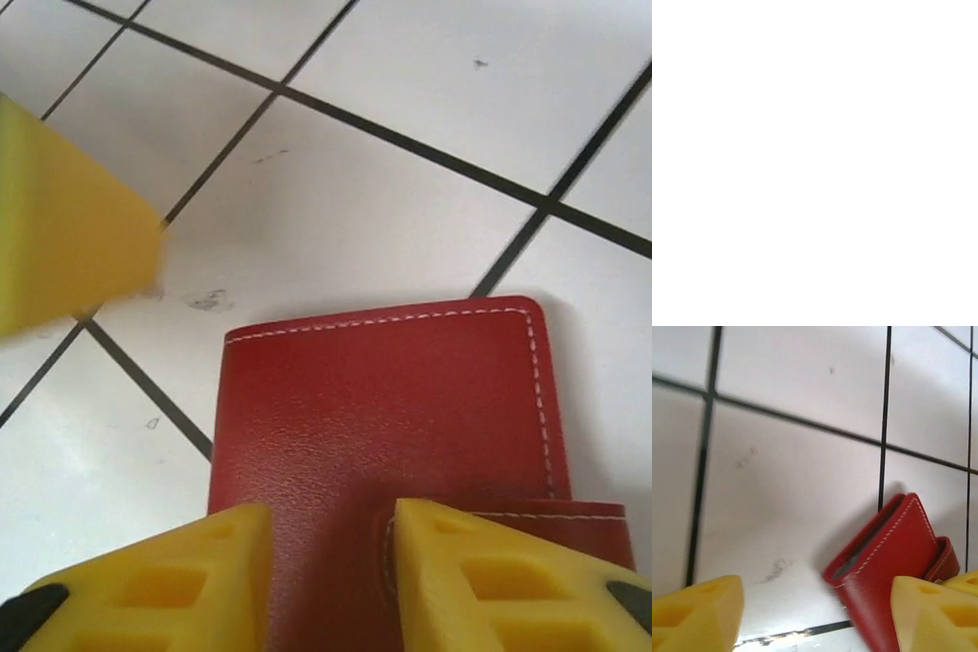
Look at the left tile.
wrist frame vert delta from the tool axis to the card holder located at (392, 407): up 0.01 m
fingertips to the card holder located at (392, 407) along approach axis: 0.02 m
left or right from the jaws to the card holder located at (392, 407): right
